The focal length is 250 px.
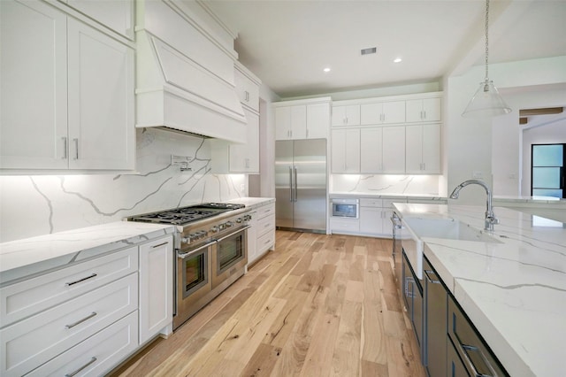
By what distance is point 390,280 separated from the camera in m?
3.01

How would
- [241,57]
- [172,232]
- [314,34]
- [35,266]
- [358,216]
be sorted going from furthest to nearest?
[358,216]
[241,57]
[314,34]
[172,232]
[35,266]

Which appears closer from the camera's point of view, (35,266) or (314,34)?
(35,266)

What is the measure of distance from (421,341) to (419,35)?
355cm

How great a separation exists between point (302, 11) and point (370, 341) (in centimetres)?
333

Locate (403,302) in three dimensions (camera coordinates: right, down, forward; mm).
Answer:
(1121, 1055, 2297)

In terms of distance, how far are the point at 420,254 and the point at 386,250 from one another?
9.50 feet

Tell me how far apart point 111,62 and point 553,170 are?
10291mm

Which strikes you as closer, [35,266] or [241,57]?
[35,266]

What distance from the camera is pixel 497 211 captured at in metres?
2.36

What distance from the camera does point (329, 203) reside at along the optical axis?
5.20 metres

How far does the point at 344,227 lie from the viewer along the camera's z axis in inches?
202

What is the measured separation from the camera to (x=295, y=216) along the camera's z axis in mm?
5332

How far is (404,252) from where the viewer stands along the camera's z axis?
83.8 inches

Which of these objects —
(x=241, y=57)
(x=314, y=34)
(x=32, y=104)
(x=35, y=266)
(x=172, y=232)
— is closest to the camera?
(x=35, y=266)

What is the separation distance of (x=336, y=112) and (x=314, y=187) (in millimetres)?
1678

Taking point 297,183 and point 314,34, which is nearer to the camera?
point 314,34

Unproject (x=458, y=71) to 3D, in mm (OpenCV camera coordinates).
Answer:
(2790, -1862, 3932)

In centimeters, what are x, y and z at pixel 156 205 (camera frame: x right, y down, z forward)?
(-126, 17, 248)

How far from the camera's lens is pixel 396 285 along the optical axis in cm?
280

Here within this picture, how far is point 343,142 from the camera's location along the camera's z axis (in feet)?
17.3

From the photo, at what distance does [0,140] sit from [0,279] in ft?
2.33

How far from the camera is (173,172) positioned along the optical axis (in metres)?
2.68
